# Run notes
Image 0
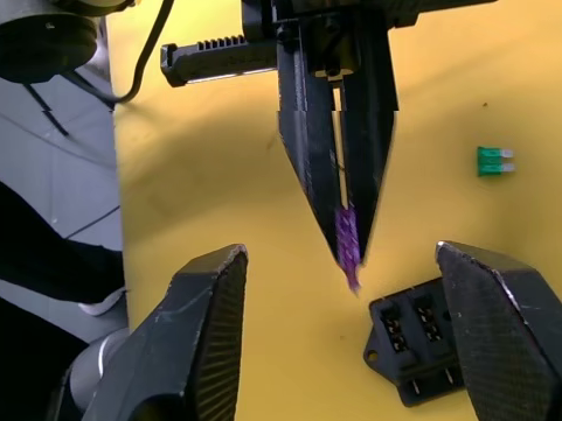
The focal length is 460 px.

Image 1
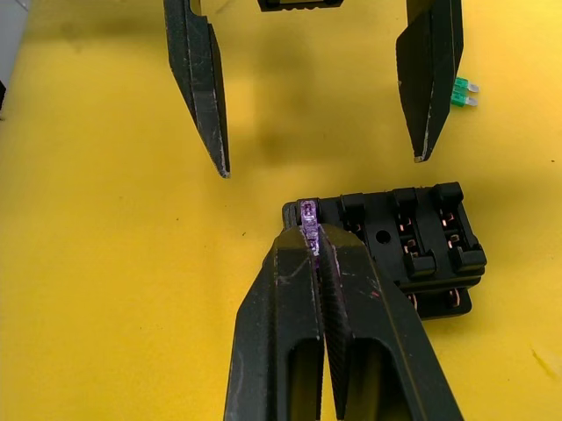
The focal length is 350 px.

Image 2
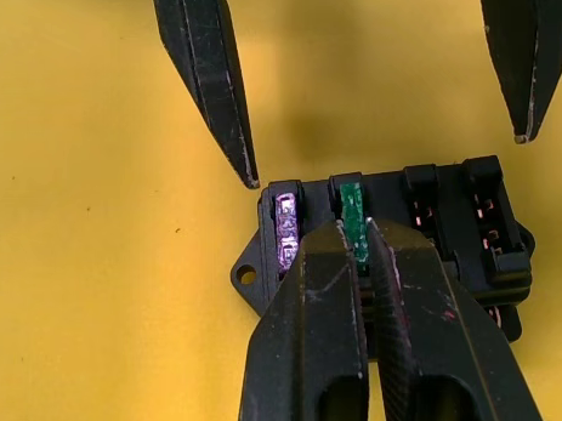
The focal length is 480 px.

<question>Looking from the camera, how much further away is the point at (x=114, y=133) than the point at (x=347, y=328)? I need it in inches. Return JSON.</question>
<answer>{"result_in": 3.7}</answer>
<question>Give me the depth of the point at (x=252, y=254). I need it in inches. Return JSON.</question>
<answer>{"result_in": 5.4}</answer>
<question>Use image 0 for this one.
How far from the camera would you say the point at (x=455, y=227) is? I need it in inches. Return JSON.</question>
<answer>{"result_in": 9.2}</answer>
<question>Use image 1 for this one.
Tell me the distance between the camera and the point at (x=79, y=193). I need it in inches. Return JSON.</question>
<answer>{"result_in": 5.9}</answer>
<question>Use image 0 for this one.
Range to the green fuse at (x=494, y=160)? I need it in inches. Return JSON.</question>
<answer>{"result_in": 9.6}</answer>
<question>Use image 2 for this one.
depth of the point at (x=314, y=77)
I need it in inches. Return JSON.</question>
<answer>{"result_in": 6.3}</answer>
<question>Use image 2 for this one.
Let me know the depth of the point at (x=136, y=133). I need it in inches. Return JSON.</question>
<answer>{"result_in": 6.2}</answer>
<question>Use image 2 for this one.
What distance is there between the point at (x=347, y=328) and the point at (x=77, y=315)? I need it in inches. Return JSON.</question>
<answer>{"result_in": 3.9}</answer>
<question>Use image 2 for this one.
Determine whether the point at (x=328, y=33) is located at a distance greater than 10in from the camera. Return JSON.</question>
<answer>{"result": false}</answer>
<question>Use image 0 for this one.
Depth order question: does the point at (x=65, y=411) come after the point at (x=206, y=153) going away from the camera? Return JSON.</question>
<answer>{"result": true}</answer>
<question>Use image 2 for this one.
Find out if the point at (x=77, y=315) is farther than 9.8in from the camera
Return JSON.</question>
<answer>{"result": false}</answer>
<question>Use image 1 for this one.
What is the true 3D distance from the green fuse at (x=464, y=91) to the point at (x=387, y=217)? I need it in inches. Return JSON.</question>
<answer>{"result_in": 3.3}</answer>
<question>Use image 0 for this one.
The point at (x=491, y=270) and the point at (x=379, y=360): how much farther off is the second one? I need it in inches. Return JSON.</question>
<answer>{"result_in": 5.3}</answer>
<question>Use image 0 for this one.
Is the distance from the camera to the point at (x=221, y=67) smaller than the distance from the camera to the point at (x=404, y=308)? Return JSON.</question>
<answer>{"result": true}</answer>
